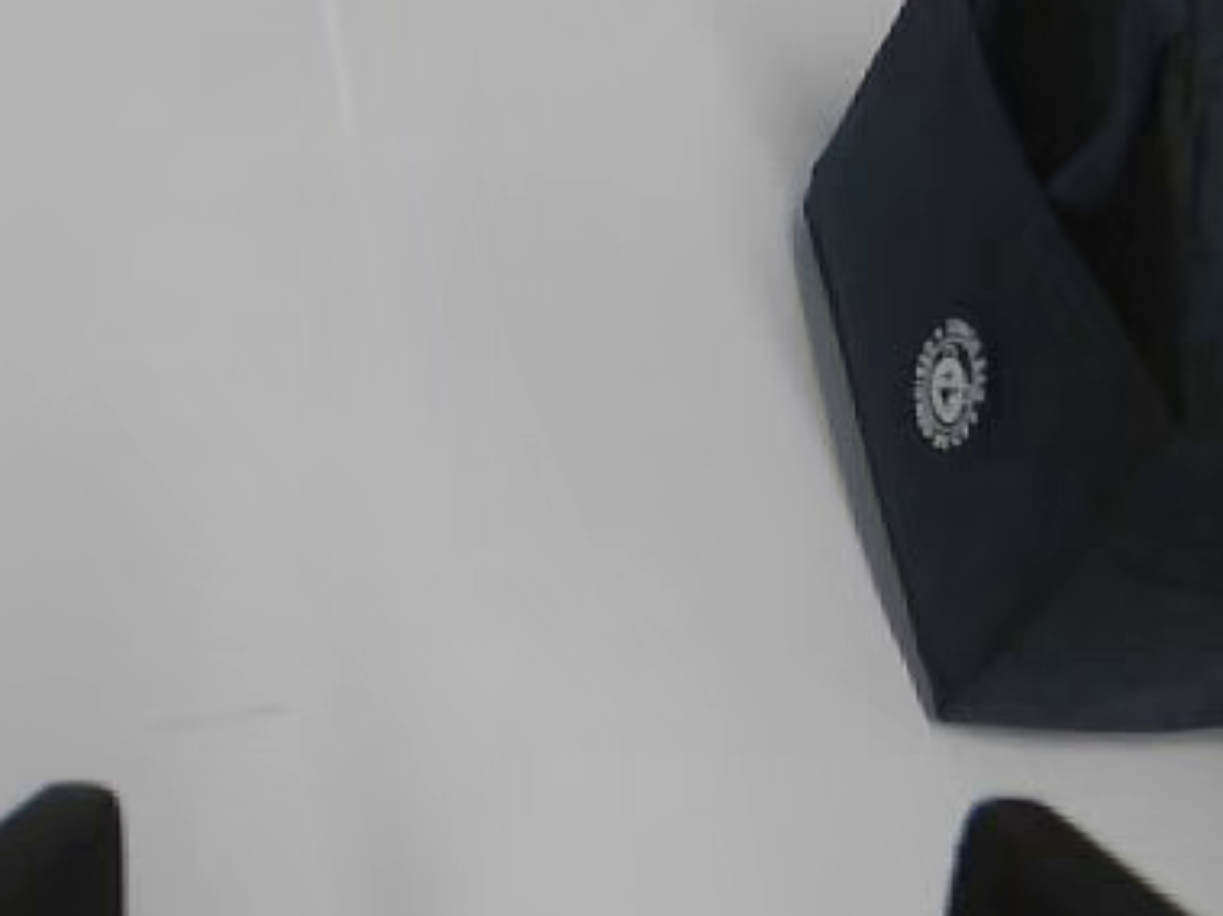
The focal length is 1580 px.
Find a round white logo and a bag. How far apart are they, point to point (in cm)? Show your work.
Round white logo: pixel (953, 359), depth ≈ 41.4 cm
Bag: pixel (1176, 188), depth ≈ 32.5 cm
Offset across the image ≈ 3.6 cm
Depth offset = 41.4 - 32.5 = 8.9 cm
Total distance = √(offset across the image² + depth offset²) = √(3.6² + 8.9²) = 9.6 cm
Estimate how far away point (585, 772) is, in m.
0.408
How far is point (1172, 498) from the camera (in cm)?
34.0
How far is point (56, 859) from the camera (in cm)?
10.2
